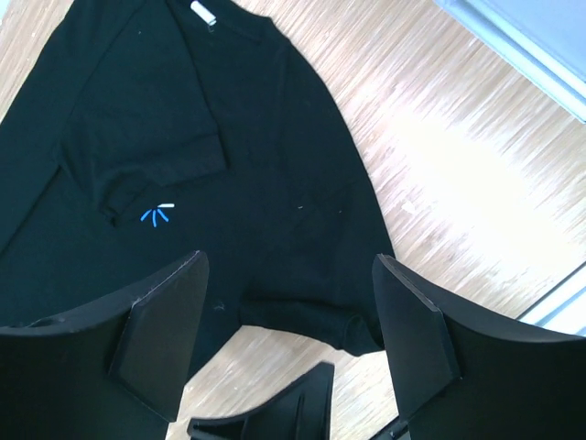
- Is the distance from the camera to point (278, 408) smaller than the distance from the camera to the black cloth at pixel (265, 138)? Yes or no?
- yes
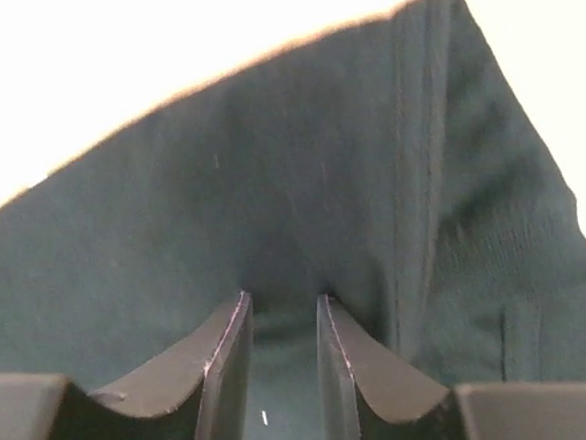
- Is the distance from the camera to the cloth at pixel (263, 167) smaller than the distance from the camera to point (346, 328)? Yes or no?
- no
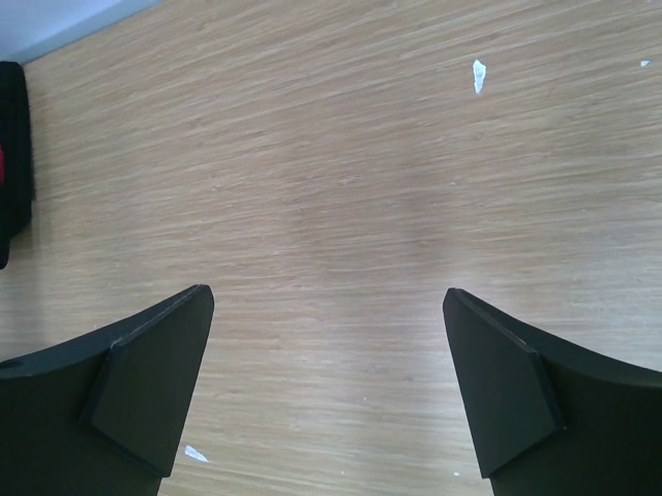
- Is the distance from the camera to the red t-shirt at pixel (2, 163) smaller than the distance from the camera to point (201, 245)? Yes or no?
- no
